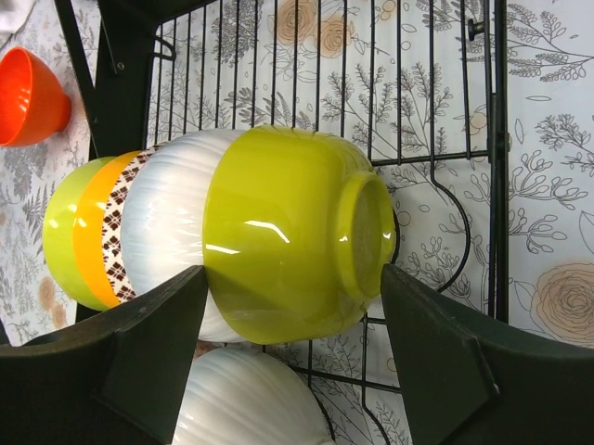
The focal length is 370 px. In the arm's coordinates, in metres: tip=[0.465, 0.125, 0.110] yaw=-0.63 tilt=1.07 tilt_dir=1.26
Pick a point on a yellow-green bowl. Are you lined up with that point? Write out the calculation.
Yellow-green bowl: at (300, 236)
Spot straight below the gripper: (293, 273)
Error right in the image ≈ 0.013 m
Error up in the image ≈ 0.013 m
Image right, in the arm's axes = (cos(yaw), sin(yaw)) = (cos(-0.63), sin(-0.63)) = (0.808, -0.589)
Image up, in the arm's axes = (-sin(yaw), cos(yaw)) = (0.589, 0.808)
Move = error right × image right + error up × image up = 0.013 × (0.808, -0.589) + 0.013 × (0.589, 0.808) = (0.018, 0.003) m
Goal = tip + move = (0.465, 0.125) + (0.018, 0.003) = (0.483, 0.128) m
Distance to move = √(0.018² + 0.003²) = 0.018 m
Lined up (within 0.02 m)? 0.018 < 0.02, so yes
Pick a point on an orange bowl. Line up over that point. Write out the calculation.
Orange bowl: at (35, 108)
Spot straight below the gripper: (293, 273)
Error right in the image ≈ -0.351 m
Error up in the image ≈ 0.170 m
Image right, in the arm's axes = (cos(yaw), sin(yaw)) = (cos(-0.63), sin(-0.63)) = (0.808, -0.589)
Image up, in the arm's axes = (-sin(yaw), cos(yaw)) = (0.589, 0.808)
Move = error right × image right + error up × image up = -0.351 × (0.808, -0.589) + 0.170 × (0.589, 0.808) = (-0.183, 0.344) m
Goal = tip + move = (0.465, 0.125) + (-0.183, 0.344) = (0.282, 0.469) m
Distance to move = √((-0.183)² + 0.344²) = 0.390 m
Lined up before the move (within 0.02 m)? 0.390 ≥ 0.02, so no
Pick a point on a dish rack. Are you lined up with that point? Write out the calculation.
Dish rack: at (135, 50)
Spot straight below the gripper: (293, 273)
Error right in the image ≈ -0.189 m
Error up in the image ≈ 0.186 m
Image right, in the arm's axes = (cos(yaw), sin(yaw)) = (cos(-0.63), sin(-0.63)) = (0.808, -0.589)
Image up, in the arm's axes = (-sin(yaw), cos(yaw)) = (0.589, 0.808)
Move = error right × image right + error up × image up = -0.189 × (0.808, -0.589) + 0.186 × (0.589, 0.808) = (-0.043, 0.262) m
Goal = tip + move = (0.465, 0.125) + (-0.043, 0.262) = (0.422, 0.387) m
Distance to move = √((-0.043)² + 0.262²) = 0.266 m
Lined up (within 0.02 m)? 0.266 ≥ 0.02, so no
